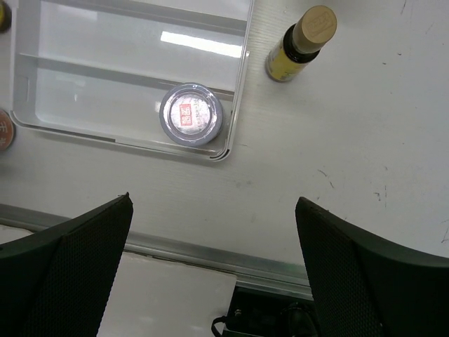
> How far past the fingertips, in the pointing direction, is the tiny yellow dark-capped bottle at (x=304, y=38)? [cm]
Approximately 13.3 cm.
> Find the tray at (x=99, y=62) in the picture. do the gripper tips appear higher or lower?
In the picture, the gripper tips appear lower than the tray at (x=99, y=62).
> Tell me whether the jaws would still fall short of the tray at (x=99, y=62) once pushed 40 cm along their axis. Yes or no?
no
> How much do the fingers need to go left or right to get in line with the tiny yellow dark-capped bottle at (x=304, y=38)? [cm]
Maybe 6.8 cm right.
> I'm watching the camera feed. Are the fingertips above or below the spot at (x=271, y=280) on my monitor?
The fingertips appear above the spot at (x=271, y=280) in the image.
